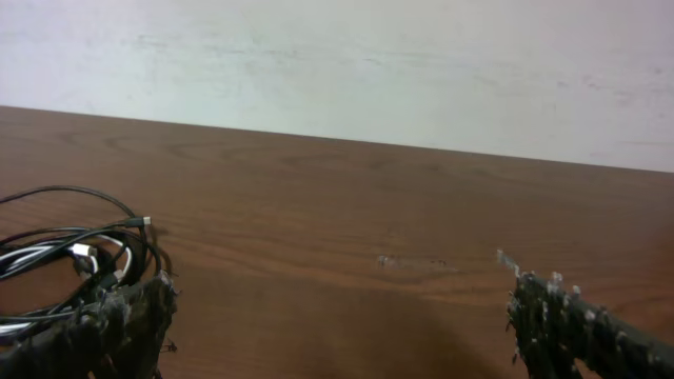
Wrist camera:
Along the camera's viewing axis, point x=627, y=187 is 52.6 cm out.
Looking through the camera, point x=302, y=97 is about 59.6 cm away.
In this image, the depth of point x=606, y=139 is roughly 56.4 cm.
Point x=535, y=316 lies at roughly 8.0 cm from the camera.
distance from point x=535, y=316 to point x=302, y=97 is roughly 55.8 cm
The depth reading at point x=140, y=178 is 47.1 cm.
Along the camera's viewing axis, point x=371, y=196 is 46.5 cm out.
